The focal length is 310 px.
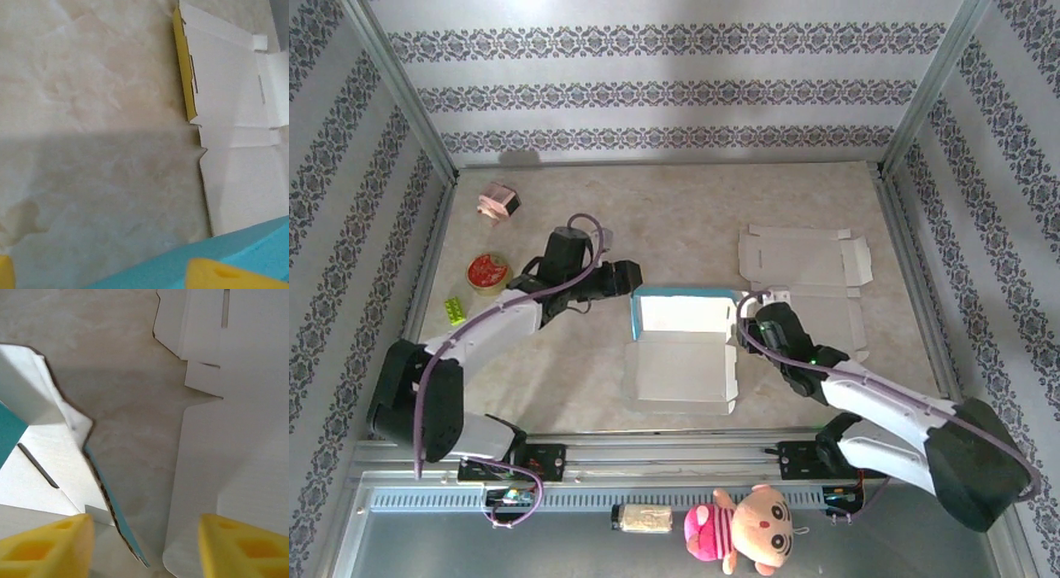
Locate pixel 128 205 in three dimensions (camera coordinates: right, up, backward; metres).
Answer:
(-0.015, -0.056, -0.282)

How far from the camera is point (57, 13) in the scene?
0.866 feet

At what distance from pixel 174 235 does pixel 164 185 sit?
5.2 centimetres

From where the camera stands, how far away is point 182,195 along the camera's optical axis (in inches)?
13.46

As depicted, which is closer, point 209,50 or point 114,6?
point 114,6

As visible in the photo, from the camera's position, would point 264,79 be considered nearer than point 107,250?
No

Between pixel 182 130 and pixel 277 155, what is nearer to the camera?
pixel 182 130

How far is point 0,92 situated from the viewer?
8.33 inches

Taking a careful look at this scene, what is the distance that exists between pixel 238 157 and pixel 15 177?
32.5 centimetres

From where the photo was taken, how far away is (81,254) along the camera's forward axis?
0.235m

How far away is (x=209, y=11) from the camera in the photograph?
468 mm

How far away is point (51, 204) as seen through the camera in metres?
0.225

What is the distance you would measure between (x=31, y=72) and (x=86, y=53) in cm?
6.4

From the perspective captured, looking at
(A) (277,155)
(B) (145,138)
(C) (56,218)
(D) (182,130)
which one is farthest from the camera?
(A) (277,155)

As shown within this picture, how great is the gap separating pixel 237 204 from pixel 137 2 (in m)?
0.276

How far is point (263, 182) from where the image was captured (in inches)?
19.20

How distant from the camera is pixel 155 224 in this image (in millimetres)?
304

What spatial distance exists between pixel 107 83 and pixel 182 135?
116mm

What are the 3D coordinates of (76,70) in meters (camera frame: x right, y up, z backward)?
(-0.060, 0.064, -0.268)

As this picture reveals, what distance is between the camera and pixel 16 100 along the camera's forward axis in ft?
0.723

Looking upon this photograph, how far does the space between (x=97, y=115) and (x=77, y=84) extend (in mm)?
33

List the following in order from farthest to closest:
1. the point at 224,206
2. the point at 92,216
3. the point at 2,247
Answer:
the point at 224,206 > the point at 92,216 > the point at 2,247

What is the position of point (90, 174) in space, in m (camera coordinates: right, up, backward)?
(-0.046, -0.025, -0.257)
